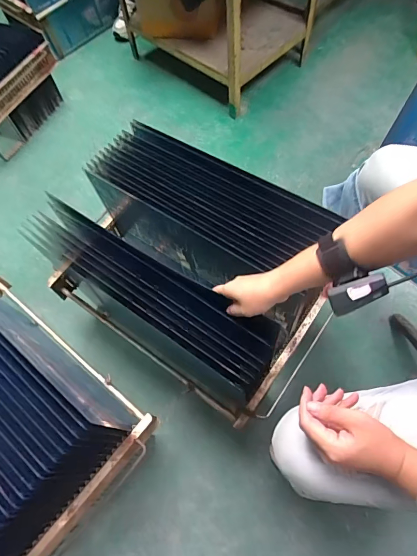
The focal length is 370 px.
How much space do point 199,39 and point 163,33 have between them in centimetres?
14.4

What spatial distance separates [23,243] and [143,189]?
71.6cm

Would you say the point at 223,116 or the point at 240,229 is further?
the point at 223,116

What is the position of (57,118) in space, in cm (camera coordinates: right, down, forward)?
(-57.3, -60.6, 139.0)

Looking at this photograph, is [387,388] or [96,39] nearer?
[387,388]

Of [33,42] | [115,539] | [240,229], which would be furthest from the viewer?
[33,42]

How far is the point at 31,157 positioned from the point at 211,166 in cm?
89.1

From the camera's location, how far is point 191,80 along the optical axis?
4.537 feet

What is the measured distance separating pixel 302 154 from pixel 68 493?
3.774 ft

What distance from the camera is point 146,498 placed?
0.818 m

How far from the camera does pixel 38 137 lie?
4.427 ft

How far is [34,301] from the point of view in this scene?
1015mm

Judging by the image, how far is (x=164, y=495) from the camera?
2.701 ft

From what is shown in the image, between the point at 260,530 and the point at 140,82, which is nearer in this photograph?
the point at 260,530

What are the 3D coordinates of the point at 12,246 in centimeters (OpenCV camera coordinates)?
(-64.9, -10.5, 121.3)

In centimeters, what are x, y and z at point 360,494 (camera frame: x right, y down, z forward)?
(17.9, 25.6, 43.4)

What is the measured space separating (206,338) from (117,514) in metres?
0.437

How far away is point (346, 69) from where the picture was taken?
1.437 m

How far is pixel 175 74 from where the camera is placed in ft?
4.787

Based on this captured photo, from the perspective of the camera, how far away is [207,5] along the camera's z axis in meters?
1.252

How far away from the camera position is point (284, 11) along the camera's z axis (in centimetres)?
137.4

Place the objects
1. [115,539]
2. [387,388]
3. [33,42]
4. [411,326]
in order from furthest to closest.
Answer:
[33,42] → [411,326] → [115,539] → [387,388]

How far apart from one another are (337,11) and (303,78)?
544 mm
